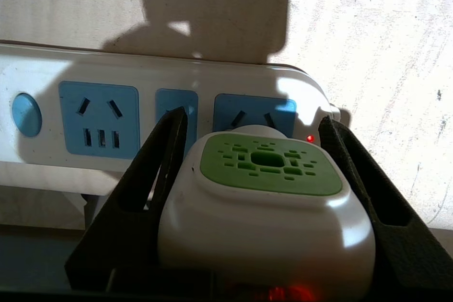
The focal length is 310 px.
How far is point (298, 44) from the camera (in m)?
0.15
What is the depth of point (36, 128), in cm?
15.1
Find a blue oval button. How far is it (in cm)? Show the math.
Position in the image: (25, 108)
Endpoints: (19, 94), (33, 136)
Span in pixels = √((33 − 19)² + (136 − 94)²) = 44 px
True span ≈ 2.1 cm
Depth = focal length × true span ÷ span in pixels = 310 × 2.1 ÷ 44 = 14.8 cm
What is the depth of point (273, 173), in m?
0.08
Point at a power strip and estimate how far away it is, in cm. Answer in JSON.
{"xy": [50, 106], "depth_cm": 14.6}
